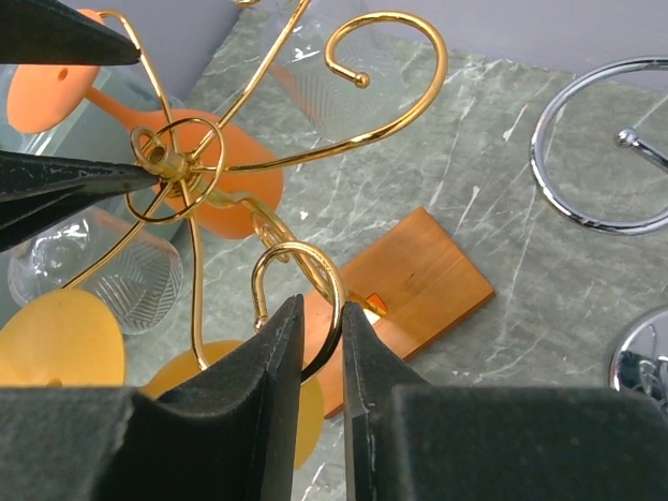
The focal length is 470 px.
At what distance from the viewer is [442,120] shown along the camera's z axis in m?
0.544

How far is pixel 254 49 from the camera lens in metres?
0.724

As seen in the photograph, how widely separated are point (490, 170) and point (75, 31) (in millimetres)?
409

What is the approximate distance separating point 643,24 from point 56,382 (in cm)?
51.3

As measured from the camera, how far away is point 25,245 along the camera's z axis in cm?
25.3

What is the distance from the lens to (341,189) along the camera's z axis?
0.569 m

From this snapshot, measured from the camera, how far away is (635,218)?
1.395ft

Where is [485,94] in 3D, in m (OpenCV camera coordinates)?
(0.174, -0.179, 0.532)

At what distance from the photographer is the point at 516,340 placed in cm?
43.1

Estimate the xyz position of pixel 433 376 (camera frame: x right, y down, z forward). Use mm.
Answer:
(97, 122, 451)

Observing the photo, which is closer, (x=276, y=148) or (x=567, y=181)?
(x=567, y=181)

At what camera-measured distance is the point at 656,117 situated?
1.462 ft

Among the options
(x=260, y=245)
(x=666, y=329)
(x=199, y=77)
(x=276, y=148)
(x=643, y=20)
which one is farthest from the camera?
(x=199, y=77)

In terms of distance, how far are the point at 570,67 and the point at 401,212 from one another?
240 millimetres

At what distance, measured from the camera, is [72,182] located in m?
0.183

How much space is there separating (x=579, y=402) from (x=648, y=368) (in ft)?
1.378

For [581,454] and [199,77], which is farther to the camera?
[199,77]

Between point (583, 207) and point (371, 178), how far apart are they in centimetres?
23.1

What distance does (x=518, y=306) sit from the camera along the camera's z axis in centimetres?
44.0

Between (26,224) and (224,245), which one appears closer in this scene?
(26,224)

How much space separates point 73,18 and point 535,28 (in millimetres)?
448

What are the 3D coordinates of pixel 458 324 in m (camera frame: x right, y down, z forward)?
(0.121, 0.072, 0.452)

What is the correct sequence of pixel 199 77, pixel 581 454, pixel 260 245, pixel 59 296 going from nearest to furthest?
1. pixel 581 454
2. pixel 59 296
3. pixel 260 245
4. pixel 199 77
